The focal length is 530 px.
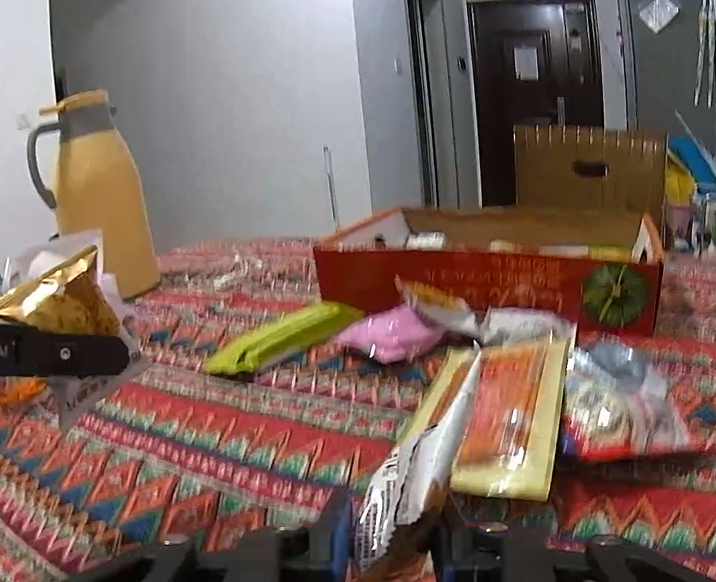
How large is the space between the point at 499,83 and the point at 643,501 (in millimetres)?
4914

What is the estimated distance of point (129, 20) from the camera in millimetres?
3408

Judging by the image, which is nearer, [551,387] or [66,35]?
[551,387]

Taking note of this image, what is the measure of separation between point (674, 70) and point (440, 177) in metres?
2.085

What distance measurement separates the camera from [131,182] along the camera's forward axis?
0.709 metres

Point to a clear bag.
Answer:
[622,408]

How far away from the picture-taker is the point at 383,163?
3175mm

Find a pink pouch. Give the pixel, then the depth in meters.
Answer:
(392,330), 0.424 meters

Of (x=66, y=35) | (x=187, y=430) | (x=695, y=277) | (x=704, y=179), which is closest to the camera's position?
(x=187, y=430)

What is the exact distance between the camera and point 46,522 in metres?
0.256

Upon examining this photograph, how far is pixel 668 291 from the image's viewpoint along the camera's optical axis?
50.4 cm

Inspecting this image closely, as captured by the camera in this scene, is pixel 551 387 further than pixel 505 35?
No

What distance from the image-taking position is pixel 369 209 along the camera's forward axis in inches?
120.59

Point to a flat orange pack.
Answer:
[512,418]

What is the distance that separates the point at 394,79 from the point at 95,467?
3353mm

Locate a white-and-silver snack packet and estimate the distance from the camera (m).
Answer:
(424,464), 0.112 m

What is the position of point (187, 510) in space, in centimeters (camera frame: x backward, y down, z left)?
(-26.1, 11.7, 9.6)

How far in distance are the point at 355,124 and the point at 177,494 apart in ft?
9.419

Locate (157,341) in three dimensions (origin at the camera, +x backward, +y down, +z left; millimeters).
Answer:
(-519, 47, 208)

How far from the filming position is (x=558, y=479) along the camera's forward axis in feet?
0.817

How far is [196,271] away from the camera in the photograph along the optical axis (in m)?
0.791
